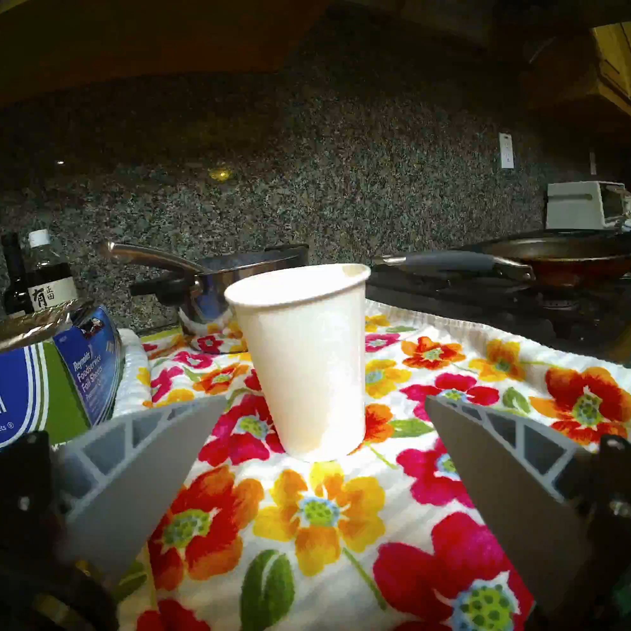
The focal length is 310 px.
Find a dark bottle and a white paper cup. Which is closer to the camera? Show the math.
Dark bottle: pixel (51, 286), depth ≈ 38.1 cm
White paper cup: pixel (300, 316), depth ≈ 14.3 cm
Depths: 14.3 < 38.1
Closer to the camera: white paper cup
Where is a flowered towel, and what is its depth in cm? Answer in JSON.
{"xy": [370, 540], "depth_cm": 12.9}
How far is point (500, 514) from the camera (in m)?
0.07
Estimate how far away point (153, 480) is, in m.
0.07
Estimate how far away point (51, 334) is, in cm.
21.0
